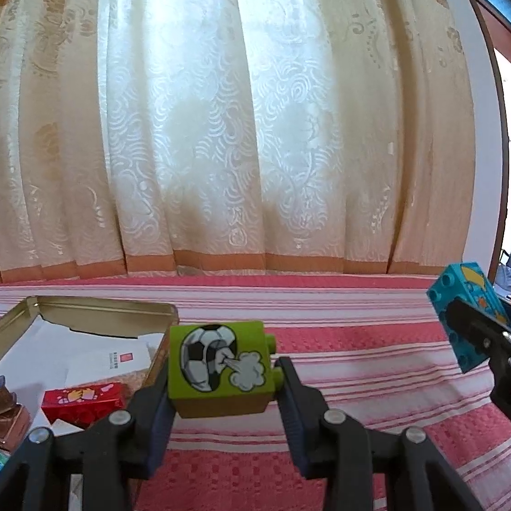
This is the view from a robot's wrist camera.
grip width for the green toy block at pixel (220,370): 0.038 m.
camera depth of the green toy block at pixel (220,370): 0.098 m.
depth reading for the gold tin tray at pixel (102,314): 0.285 m.
